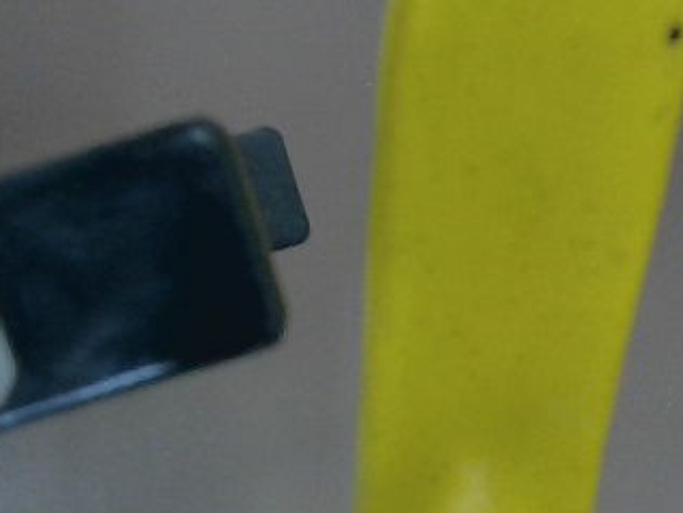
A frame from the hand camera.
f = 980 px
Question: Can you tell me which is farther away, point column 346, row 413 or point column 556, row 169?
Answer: point column 346, row 413

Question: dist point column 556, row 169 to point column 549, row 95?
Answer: 0.4 inches

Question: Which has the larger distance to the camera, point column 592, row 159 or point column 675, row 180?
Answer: point column 675, row 180

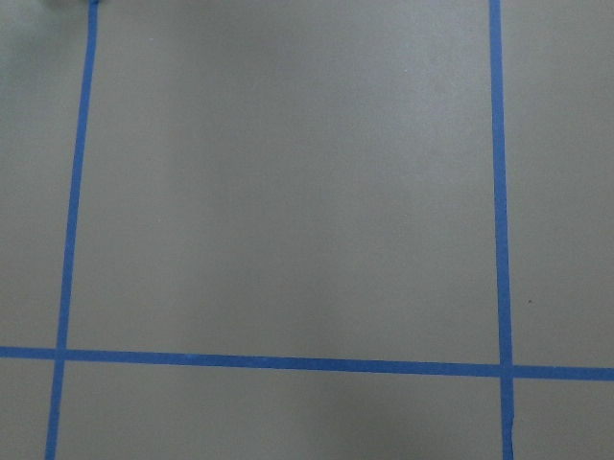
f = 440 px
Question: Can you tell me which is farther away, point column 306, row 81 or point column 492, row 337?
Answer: point column 306, row 81

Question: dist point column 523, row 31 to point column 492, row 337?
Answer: 10.9 inches

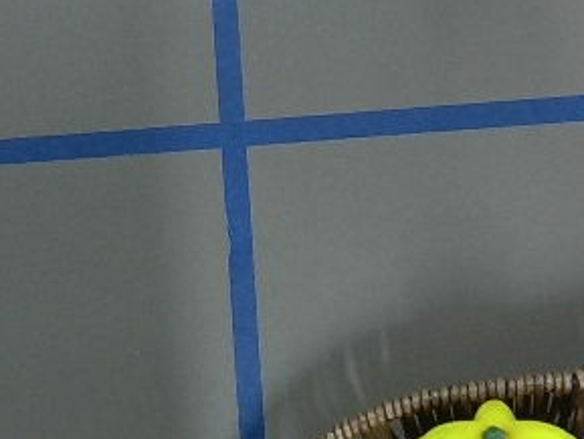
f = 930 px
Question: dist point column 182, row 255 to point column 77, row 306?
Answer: 1.8 inches

